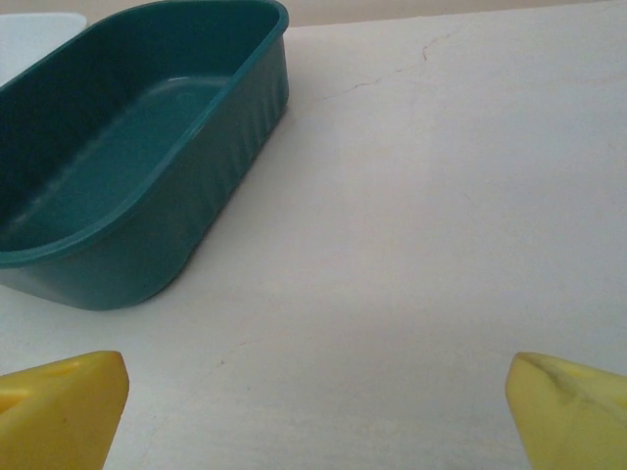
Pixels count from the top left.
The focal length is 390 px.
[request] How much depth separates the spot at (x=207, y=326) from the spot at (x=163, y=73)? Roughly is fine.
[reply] About 15 centimetres.
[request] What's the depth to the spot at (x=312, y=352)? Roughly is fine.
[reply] About 17 centimetres.
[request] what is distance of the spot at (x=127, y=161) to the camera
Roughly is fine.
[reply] About 28 centimetres.
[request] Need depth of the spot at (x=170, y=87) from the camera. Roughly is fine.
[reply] About 34 centimetres.
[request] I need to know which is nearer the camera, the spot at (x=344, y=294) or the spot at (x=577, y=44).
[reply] The spot at (x=344, y=294).
